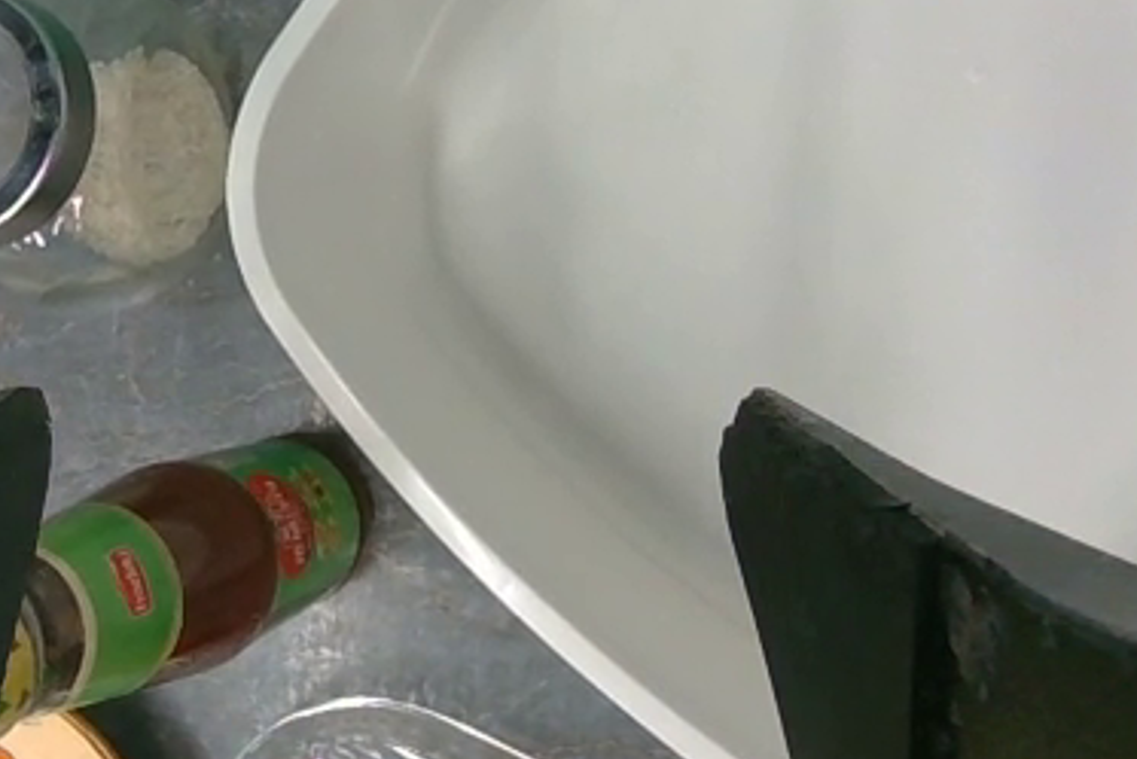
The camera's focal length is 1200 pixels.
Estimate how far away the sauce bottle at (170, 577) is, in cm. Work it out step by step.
Physical span ≈ 4.8 cm
Opposite edges: (137, 470), (199, 668)
Span in pixels = √((199 - 137)² + (668 - 470)²) = 207 px
Depth = focal length · physical span / span in pixels = 1200 · 4.8 / 207 = 27.8 cm
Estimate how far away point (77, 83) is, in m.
0.30
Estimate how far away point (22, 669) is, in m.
0.21
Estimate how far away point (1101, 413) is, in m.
0.32
